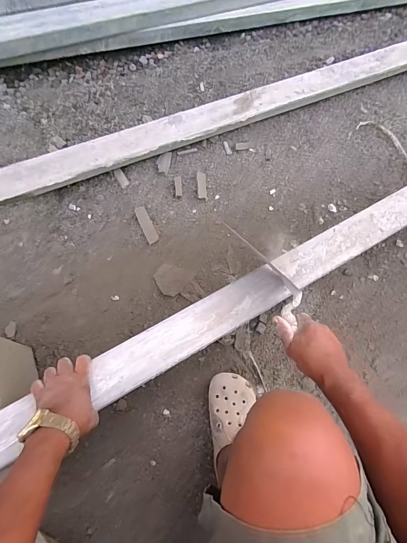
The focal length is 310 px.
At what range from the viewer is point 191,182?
0.912m

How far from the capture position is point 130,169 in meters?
0.900

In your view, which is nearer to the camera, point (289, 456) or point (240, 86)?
point (289, 456)

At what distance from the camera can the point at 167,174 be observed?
0.901m

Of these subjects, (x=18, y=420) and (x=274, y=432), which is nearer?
(x=274, y=432)

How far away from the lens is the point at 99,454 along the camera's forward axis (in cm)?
67.7

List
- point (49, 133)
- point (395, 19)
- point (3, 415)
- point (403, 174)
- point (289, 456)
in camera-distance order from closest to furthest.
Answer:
point (289, 456), point (3, 415), point (49, 133), point (403, 174), point (395, 19)

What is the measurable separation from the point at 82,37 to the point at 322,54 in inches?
29.96

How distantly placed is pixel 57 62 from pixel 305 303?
40.66 inches

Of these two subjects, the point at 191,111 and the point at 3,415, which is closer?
the point at 3,415

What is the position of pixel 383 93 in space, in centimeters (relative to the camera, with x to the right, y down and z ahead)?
(63.0, -62.3, 109.4)

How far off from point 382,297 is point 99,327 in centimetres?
73.3

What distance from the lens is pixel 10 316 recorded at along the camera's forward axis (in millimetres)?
753

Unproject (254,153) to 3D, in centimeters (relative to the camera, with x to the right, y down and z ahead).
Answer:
(15.7, -36.3, 96.6)

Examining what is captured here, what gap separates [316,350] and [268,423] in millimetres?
211

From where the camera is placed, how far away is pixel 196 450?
0.691 meters

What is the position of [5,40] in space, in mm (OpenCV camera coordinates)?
(-494, -575, 779)

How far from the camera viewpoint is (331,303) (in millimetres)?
824

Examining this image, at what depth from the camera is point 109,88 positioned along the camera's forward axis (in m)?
0.920

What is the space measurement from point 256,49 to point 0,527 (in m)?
1.255

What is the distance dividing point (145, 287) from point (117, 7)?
80.2 centimetres

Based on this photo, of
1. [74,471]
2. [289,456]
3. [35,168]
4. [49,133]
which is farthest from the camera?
[49,133]

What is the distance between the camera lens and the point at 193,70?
955 millimetres
